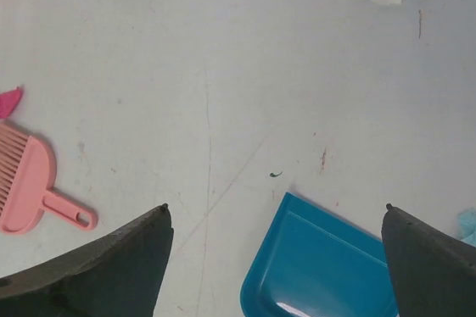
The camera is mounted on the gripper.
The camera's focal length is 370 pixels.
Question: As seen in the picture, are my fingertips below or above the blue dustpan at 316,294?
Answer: Above.

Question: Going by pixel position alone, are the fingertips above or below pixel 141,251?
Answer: Above.

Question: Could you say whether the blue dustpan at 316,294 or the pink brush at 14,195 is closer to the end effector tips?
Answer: The blue dustpan.

